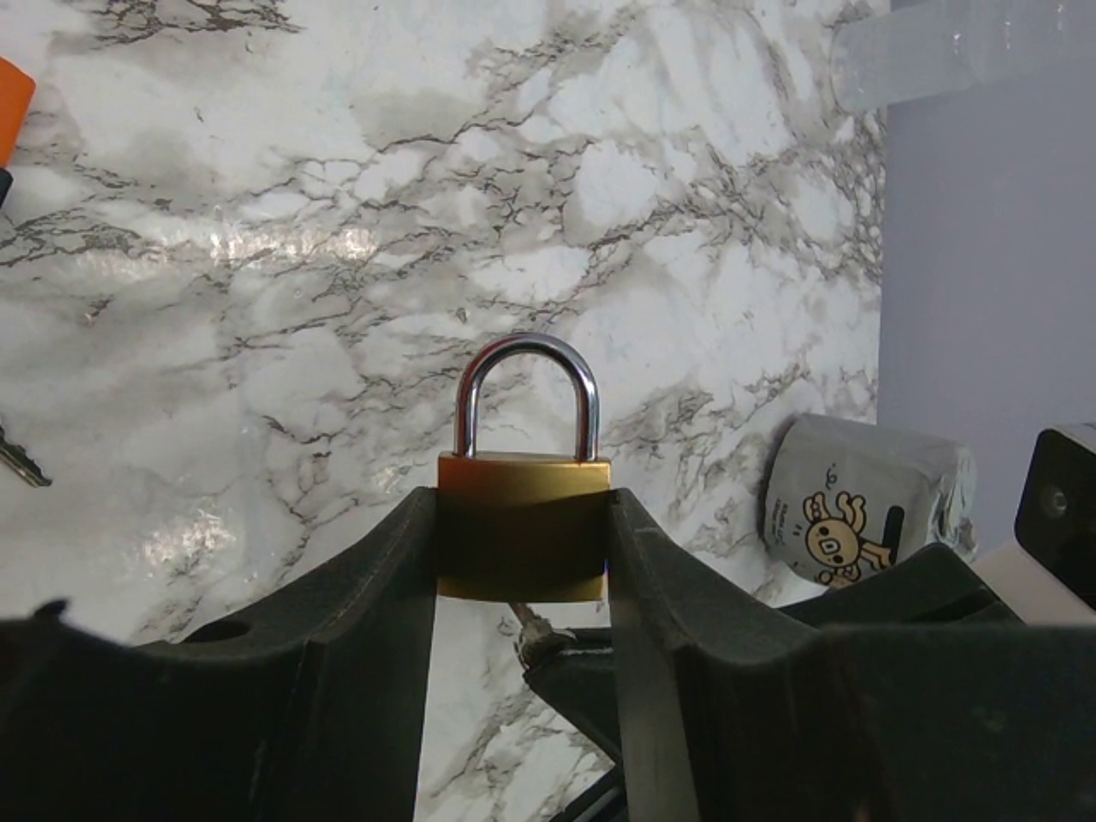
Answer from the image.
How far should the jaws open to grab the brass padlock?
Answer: About 0.035 m.
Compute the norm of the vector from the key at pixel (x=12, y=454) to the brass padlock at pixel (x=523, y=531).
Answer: About 0.151 m.
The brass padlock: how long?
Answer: About 0.056 m.
